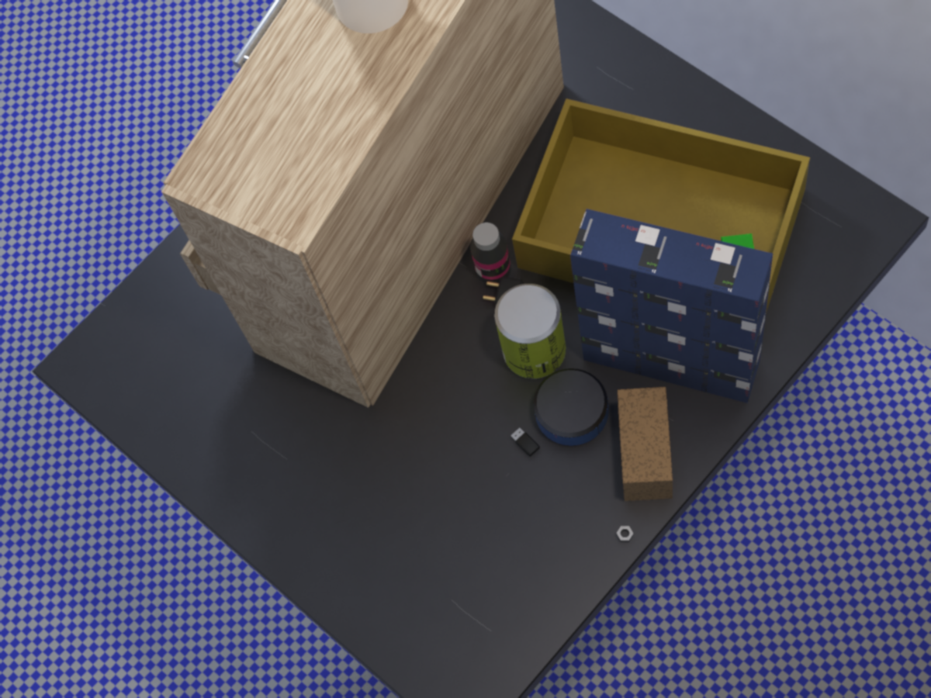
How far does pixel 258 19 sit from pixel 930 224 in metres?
1.37

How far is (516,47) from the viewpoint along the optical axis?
185.5 centimetres

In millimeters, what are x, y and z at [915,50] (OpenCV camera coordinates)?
(568, -376, 2056)

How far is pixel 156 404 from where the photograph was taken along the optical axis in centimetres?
195.6

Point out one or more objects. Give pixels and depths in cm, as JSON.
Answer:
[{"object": "can", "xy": [571, 406], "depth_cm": 185.5}, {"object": "nut", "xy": [621, 530], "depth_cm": 181.9}]

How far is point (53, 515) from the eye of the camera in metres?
2.73

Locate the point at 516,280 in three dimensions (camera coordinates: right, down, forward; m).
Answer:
(0.060, -0.082, 1.939)

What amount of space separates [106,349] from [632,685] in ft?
3.29

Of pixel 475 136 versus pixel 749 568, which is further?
pixel 749 568

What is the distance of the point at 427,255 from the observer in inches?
73.92

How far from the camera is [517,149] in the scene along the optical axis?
200.9 centimetres

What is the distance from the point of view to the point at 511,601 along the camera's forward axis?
5.927ft

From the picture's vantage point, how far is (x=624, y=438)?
1.80 meters

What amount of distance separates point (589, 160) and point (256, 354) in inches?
18.65

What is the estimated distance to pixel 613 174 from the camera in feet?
6.58

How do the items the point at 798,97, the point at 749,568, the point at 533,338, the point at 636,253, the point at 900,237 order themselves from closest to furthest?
the point at 636,253 → the point at 533,338 → the point at 900,237 → the point at 798,97 → the point at 749,568

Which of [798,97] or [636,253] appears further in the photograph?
[798,97]

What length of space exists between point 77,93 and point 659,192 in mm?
1478
